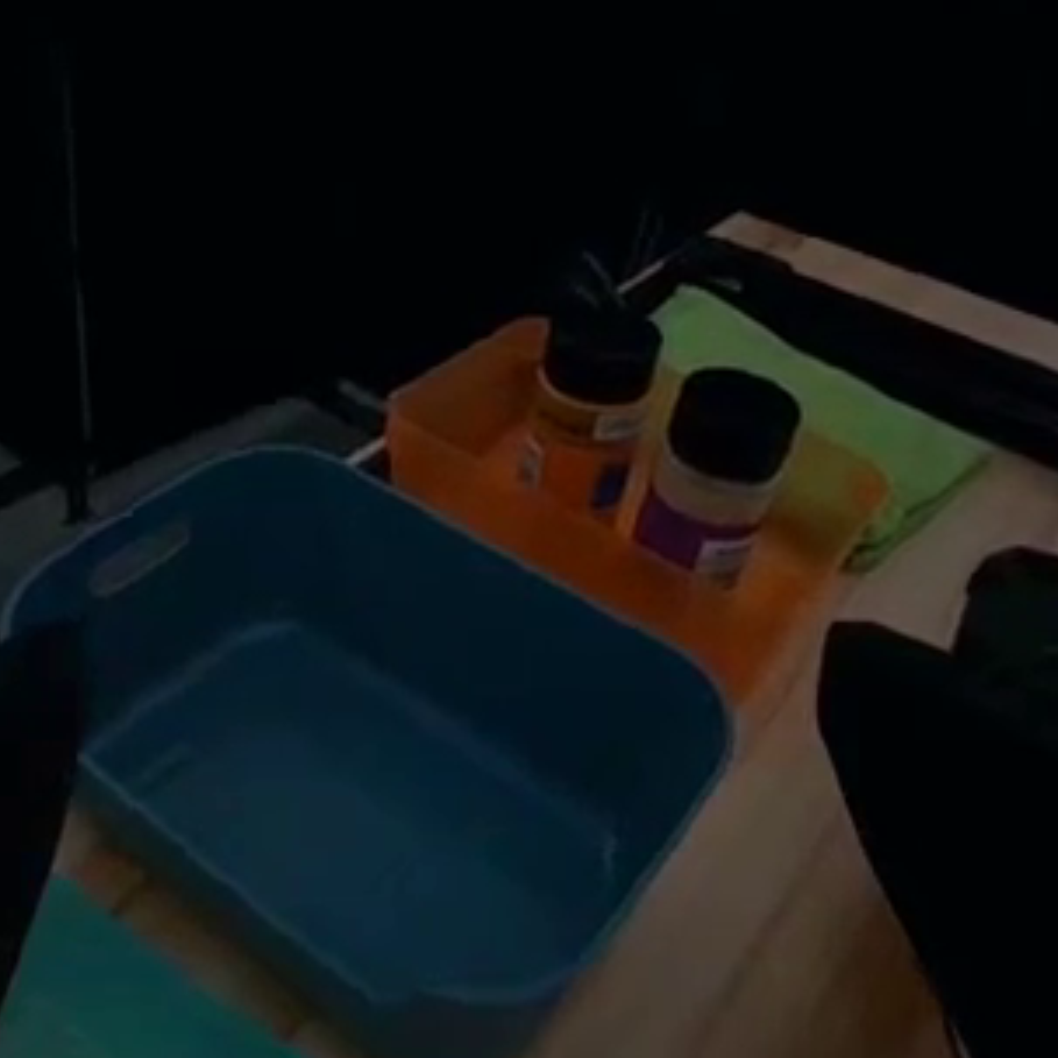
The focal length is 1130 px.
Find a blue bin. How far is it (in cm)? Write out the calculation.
Position in the image: (406, 755)
Opposite edges: (107, 523), (616, 926)
Apparent span = sqrt((616 - 107)^2 + (926 - 523)^2) = 649 px
Physical span: about 21.7 cm
Depth = focal length * physical span / apparent span = 1130 * 21.7 / 649 = 37.8 cm
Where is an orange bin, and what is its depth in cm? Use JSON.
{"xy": [462, 410], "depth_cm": 52.3}
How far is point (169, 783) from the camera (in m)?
0.40
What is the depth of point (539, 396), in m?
0.47
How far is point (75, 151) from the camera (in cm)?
153.8
